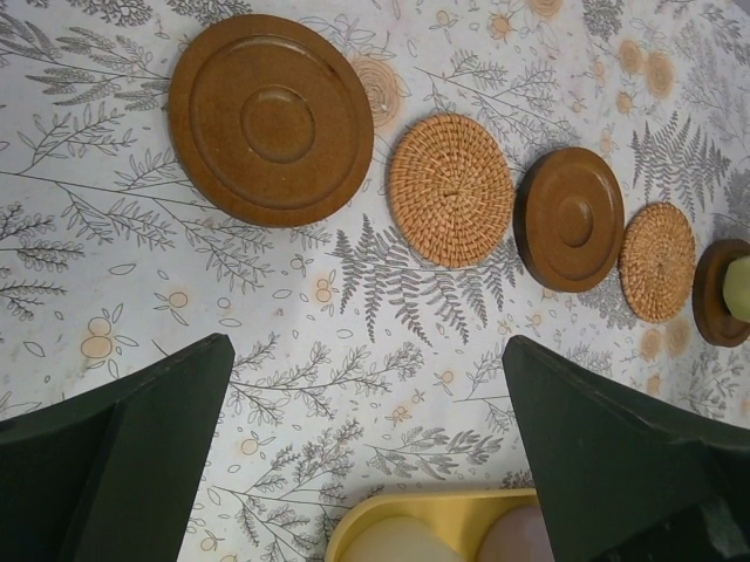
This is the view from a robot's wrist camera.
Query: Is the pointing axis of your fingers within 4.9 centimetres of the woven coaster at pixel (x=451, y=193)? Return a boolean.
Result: false
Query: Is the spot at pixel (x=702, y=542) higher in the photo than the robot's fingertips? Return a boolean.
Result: false
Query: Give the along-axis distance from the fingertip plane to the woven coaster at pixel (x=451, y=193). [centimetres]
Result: roughly 15.4 centimetres
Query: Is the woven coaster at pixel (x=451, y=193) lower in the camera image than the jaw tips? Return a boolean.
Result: false
